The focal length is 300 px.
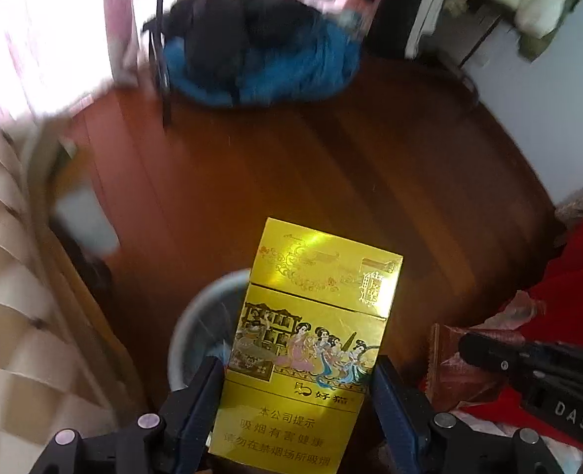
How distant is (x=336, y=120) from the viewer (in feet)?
3.25

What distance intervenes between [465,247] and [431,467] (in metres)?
1.03

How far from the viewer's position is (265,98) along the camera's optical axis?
81.9 centimetres

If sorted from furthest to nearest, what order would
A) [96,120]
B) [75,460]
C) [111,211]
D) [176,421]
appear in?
1. [96,120]
2. [111,211]
3. [176,421]
4. [75,460]

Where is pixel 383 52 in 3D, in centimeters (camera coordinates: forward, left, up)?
(84.0, -29.4, 61.9)

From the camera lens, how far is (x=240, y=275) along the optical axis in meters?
0.40

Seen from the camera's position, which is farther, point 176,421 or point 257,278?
point 257,278

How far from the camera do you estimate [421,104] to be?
120.1 centimetres

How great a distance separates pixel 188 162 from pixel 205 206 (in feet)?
0.49

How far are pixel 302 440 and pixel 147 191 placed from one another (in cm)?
75.3

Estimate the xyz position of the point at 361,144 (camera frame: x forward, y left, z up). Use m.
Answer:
(0.969, -0.229, 0.313)

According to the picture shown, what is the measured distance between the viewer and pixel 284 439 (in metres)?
0.10

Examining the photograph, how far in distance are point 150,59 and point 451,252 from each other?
1.24m

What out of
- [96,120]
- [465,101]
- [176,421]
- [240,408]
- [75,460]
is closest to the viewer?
[75,460]

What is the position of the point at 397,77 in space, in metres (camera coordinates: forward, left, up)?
(1.252, -0.495, 0.779)

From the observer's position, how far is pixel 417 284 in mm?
800

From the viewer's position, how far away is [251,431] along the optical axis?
0.328 feet

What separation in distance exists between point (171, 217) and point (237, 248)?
0.602 feet

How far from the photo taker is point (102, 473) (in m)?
0.05

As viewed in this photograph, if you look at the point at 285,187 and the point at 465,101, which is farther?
the point at 465,101

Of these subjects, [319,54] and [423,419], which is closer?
[423,419]

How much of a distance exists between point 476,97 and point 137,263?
1.62 meters

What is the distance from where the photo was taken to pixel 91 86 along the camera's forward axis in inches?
29.29
